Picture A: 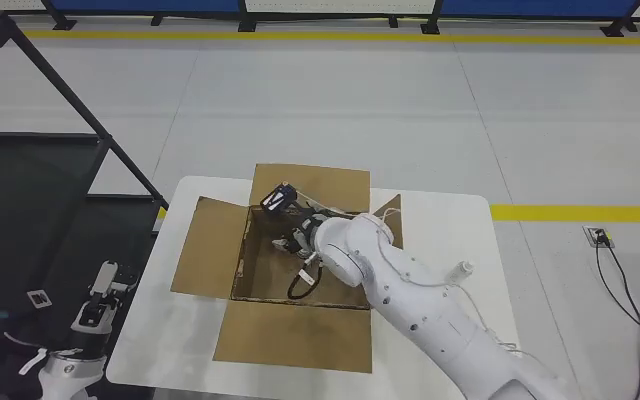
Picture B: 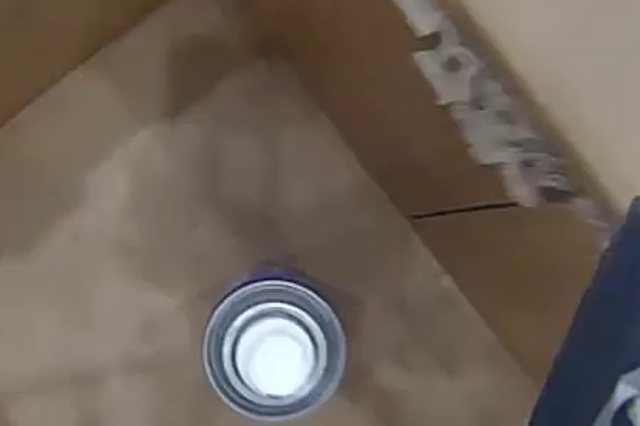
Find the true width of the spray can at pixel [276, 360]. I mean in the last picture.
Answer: 1.6 inches
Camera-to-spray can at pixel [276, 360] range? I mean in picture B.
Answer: 7.9 inches
